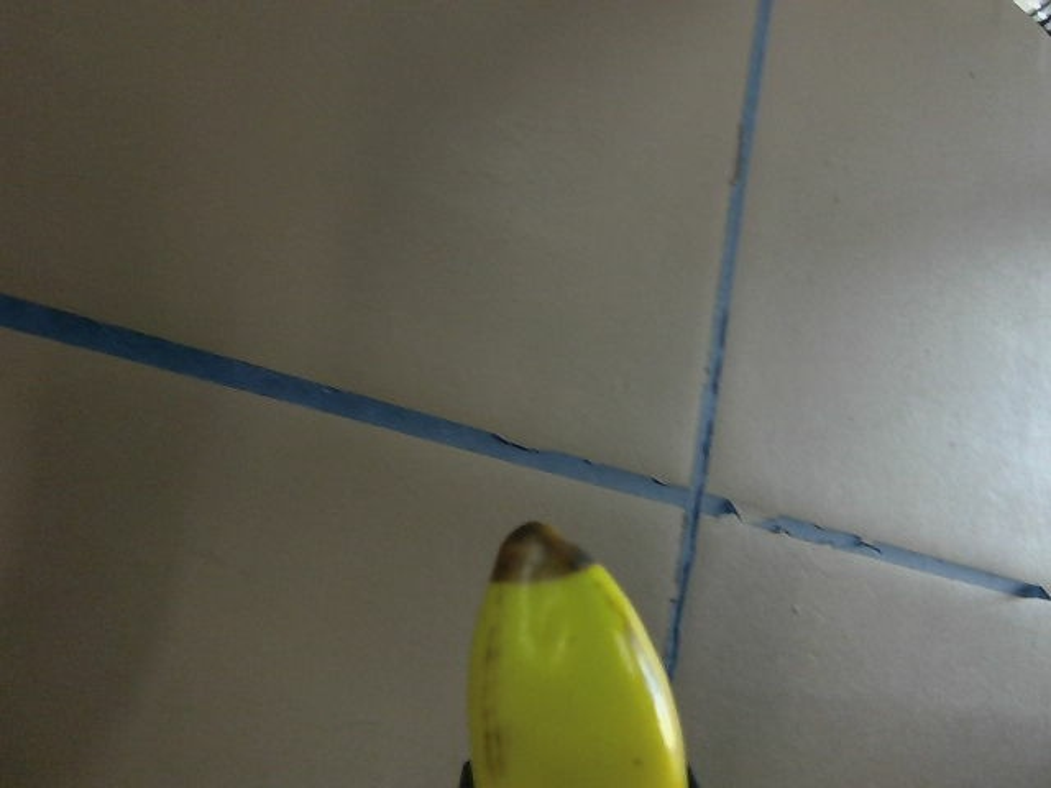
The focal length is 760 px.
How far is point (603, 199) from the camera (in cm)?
35.3
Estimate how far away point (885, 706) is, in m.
0.44
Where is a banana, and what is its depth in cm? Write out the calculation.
Location: (570, 705)
Endpoints: (472, 655), (656, 655)
Size in the image = 656 - 472 = 184 px
Actual size ~ 3.3 cm
Distance from the camera = focal length * actual size / size in the image = 760 * 3.3 / 184 = 13.6 cm
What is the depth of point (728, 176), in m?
0.39
